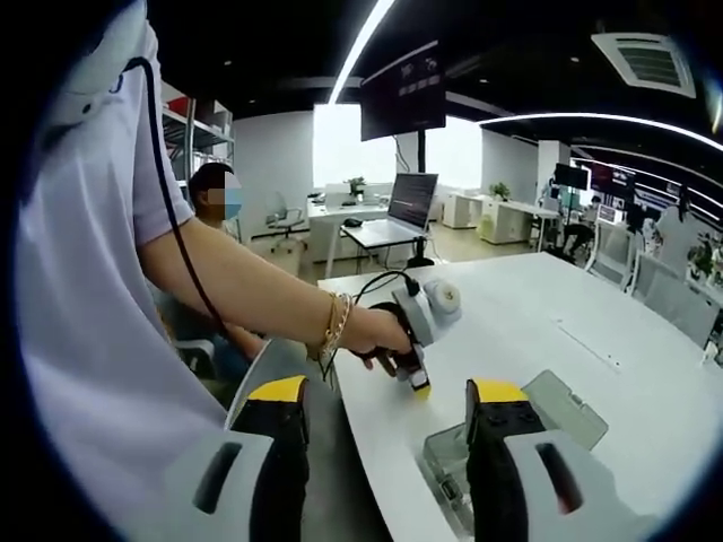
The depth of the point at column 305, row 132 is 397 centimetres.
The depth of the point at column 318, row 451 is 24 centimetres.
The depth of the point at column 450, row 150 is 471 centimetres.
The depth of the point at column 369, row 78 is 88 centimetres.
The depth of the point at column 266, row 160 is 397 centimetres.
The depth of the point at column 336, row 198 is 270 centimetres.
